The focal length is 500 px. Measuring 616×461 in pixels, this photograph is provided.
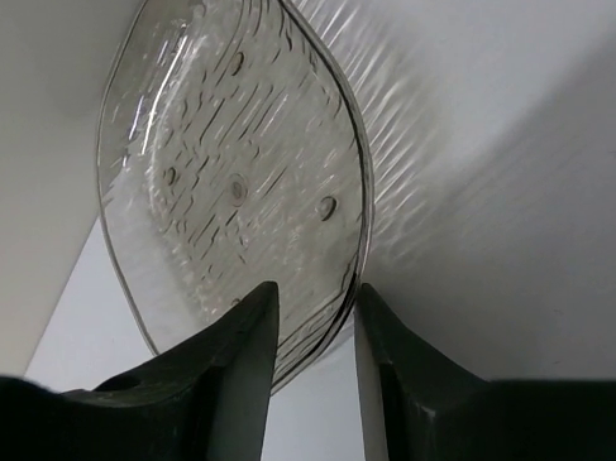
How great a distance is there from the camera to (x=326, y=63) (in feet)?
0.476

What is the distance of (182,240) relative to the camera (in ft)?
0.676

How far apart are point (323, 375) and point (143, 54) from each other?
14.1 centimetres

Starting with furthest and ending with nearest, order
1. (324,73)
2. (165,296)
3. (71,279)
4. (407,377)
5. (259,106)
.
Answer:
(71,279)
(165,296)
(259,106)
(324,73)
(407,377)

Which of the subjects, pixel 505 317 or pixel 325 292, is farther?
pixel 325 292

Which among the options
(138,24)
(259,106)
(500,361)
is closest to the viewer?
(500,361)

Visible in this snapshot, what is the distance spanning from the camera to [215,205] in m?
0.188

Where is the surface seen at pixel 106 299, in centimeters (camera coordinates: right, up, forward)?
(-10.8, -3.7, 27.2)

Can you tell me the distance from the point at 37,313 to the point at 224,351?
0.968ft

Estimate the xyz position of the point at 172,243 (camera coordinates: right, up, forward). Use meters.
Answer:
(-0.057, -0.005, 0.211)

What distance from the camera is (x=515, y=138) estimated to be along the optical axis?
112 mm

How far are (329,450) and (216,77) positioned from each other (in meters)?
0.135

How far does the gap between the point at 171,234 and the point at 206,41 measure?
0.260 ft

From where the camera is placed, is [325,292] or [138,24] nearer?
[325,292]

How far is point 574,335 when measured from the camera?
0.351ft

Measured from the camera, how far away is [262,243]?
0.172 m

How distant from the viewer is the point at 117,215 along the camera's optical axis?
227mm

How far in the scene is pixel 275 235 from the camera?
6.58 inches

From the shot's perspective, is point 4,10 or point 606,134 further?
point 4,10

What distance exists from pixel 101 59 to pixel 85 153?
54 mm

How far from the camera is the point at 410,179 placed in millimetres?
130

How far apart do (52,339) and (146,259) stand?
16.3 cm

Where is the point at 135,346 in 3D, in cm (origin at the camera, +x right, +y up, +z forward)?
(-8.7, -5.9, 25.4)
